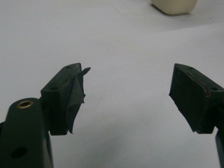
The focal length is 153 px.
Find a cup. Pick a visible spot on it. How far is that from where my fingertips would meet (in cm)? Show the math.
Where the fingertips would meet: at (126, 77), depth ≈ 10.8 cm
Cup: at (175, 6), depth ≈ 30.2 cm
Forward = object depth − fingertip depth = 30.2 − 10.8 = 19.4 cm
Right of the fingertips ≈ 10.6 cm
Down from the fingertips ≈ -15.1 cm
Total distance = √(forward² + right² + down²) = √(19.4² + 10.6² + (-15.1)²) = 26.8 cm
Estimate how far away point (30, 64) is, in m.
0.183
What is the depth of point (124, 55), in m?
0.214
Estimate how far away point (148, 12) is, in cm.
32.4
